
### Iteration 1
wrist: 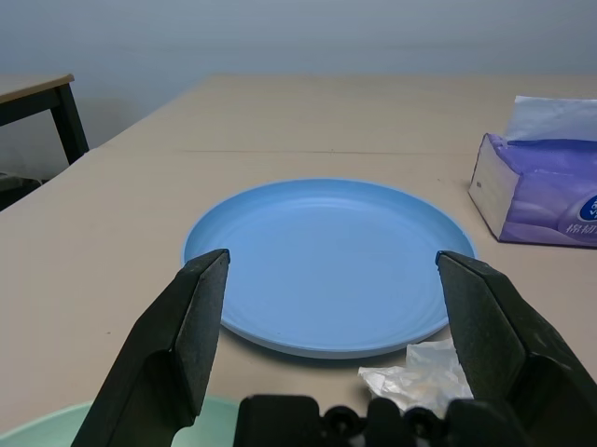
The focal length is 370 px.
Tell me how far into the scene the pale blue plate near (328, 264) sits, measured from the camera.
approximately 26.1cm
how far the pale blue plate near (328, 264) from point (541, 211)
approximately 15.8cm
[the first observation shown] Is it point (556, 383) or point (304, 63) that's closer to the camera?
point (556, 383)

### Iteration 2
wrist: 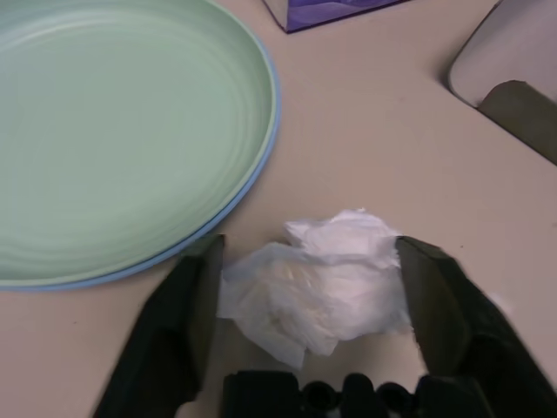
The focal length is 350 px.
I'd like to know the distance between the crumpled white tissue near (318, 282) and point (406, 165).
approximately 9.7cm
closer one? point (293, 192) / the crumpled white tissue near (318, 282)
the crumpled white tissue near (318, 282)
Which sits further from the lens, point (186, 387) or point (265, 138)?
point (265, 138)
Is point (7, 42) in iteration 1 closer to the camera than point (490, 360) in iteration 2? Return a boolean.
false
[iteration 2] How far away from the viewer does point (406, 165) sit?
approximately 19.0cm
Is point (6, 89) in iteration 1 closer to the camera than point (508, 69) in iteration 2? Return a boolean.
false
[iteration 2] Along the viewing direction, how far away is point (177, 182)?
approximately 17.7cm
